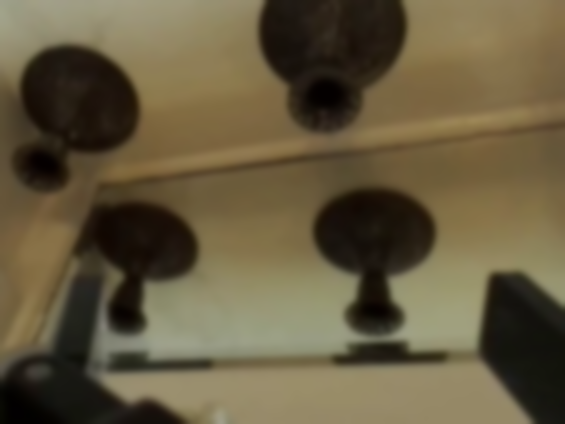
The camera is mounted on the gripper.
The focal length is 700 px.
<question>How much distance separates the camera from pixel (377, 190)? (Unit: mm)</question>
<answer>548 millimetres</answer>
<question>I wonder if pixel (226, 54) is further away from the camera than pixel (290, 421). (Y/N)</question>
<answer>Y</answer>
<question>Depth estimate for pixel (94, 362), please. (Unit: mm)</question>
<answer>128 millimetres</answer>
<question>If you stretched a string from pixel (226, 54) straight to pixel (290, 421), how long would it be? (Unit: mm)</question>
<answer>266 millimetres</answer>
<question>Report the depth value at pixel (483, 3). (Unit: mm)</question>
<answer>453 millimetres</answer>
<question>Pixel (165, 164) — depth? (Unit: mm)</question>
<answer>547 millimetres</answer>
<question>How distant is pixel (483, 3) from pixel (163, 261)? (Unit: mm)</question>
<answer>315 millimetres</answer>
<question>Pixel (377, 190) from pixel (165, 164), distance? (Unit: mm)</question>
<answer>162 millimetres</answer>
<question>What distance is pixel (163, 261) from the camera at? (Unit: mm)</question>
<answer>598 millimetres</answer>
